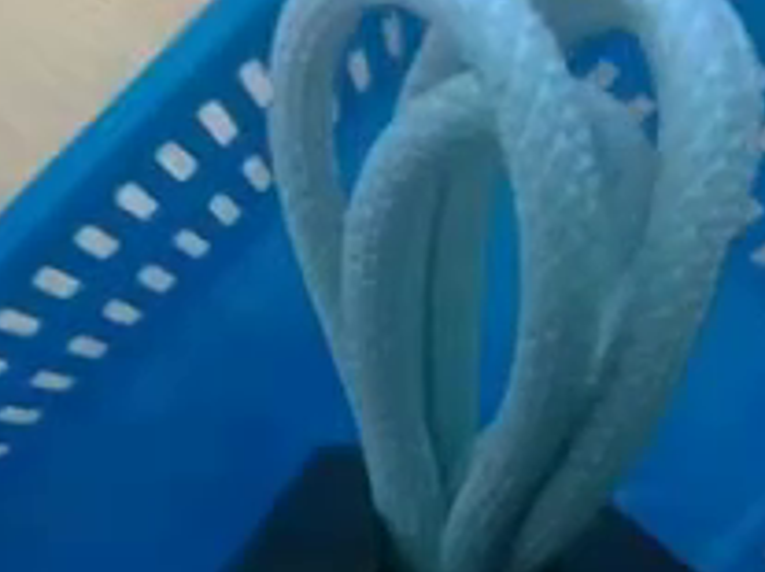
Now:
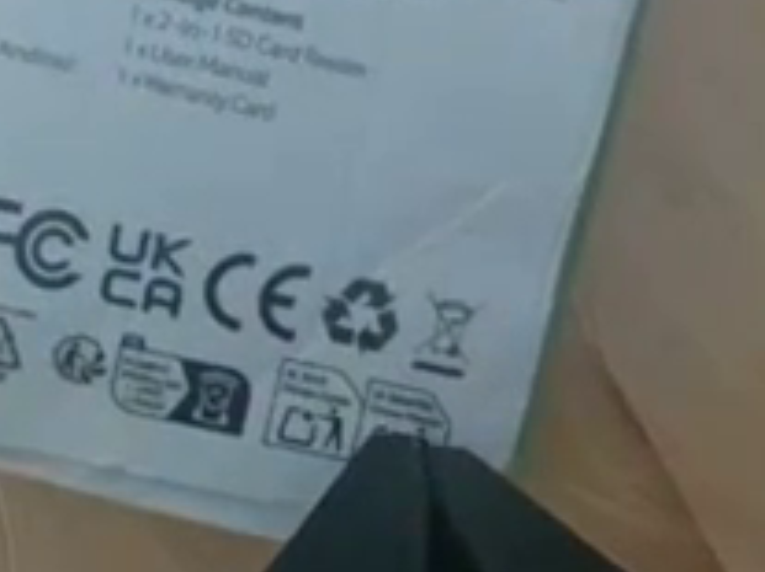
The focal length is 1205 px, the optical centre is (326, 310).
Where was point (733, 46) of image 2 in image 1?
out of view
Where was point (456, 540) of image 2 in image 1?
on the gripper
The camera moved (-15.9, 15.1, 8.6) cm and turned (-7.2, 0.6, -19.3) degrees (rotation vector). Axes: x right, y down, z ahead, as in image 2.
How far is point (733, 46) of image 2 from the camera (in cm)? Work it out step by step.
In image 1: out of view, so can't triangulate
Estimated depth ≈ 11.2 cm
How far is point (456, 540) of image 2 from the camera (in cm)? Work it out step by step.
In image 1: it moves with the camera, so can't triangulate
Estimated depth ≈ 8.6 cm
